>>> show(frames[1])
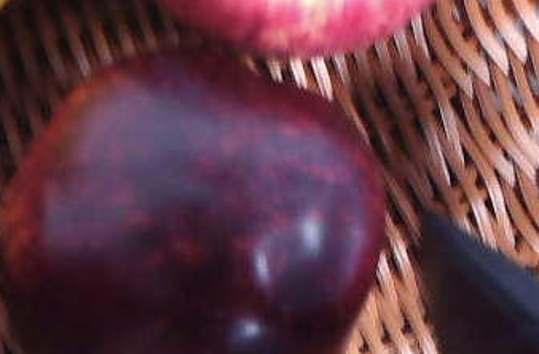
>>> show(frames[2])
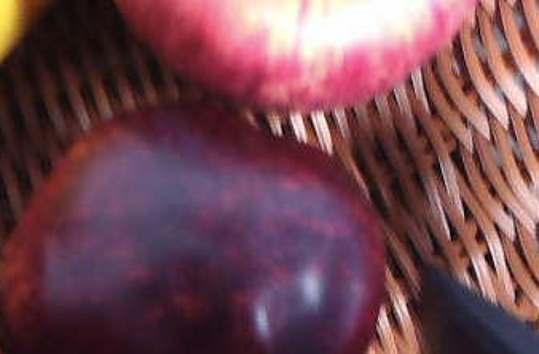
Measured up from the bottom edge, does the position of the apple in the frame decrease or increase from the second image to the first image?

increase

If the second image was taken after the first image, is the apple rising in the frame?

no

